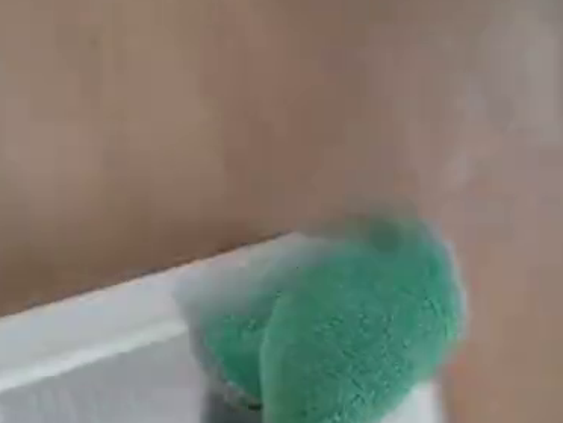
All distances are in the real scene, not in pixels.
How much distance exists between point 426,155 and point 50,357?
22.1cm

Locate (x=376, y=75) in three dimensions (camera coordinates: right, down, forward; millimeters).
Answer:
(51, -74, 314)

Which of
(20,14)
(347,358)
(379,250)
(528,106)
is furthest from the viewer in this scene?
(528,106)

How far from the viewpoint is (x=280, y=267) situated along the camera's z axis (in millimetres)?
316

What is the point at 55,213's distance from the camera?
28.0cm

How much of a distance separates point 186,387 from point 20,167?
13.2cm

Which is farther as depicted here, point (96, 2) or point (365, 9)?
point (365, 9)

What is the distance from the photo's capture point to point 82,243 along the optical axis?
0.286 meters

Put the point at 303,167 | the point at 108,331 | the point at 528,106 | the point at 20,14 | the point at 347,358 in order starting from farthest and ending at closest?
the point at 528,106
the point at 303,167
the point at 108,331
the point at 20,14
the point at 347,358

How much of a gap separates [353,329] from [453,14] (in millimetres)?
237

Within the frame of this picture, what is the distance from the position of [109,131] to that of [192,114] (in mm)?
39

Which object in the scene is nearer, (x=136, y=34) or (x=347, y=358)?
(x=347, y=358)

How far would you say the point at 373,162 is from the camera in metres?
0.323

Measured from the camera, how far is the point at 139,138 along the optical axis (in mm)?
286

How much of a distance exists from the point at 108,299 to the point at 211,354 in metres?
0.059

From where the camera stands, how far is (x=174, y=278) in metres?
0.297

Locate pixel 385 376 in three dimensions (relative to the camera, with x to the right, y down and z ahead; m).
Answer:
(0.026, 0.041, 0.142)

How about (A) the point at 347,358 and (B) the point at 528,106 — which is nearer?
(A) the point at 347,358

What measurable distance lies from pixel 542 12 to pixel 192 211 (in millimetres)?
236

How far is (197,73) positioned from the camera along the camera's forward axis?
0.288 meters

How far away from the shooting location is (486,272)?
0.360 meters

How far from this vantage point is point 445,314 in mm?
156

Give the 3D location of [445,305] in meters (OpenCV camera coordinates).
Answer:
(0.045, 0.026, 0.157)
